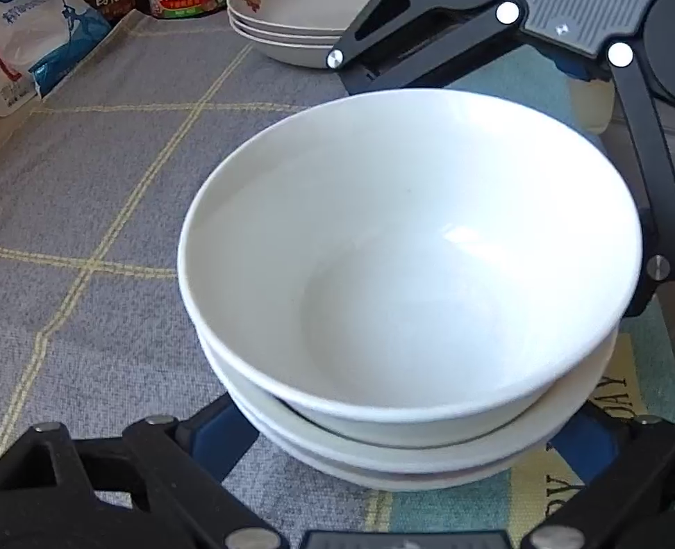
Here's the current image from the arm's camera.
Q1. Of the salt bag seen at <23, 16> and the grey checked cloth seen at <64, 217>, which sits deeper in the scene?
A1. The salt bag

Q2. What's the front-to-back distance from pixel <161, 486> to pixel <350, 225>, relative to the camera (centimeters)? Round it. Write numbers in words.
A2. Eight centimetres

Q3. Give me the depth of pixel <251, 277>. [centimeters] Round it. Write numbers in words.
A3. Fourteen centimetres

